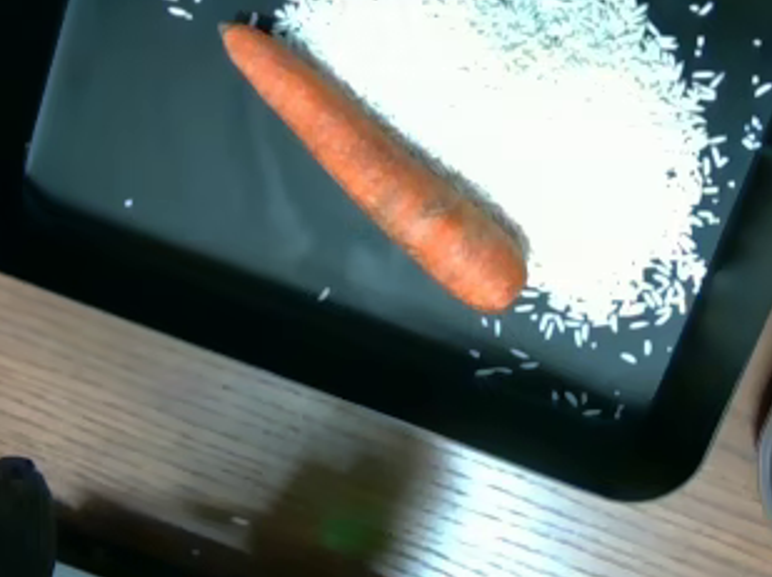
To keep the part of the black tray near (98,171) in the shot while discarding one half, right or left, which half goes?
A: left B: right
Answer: B: right
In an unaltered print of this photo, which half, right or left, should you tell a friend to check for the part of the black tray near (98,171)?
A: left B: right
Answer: A: left
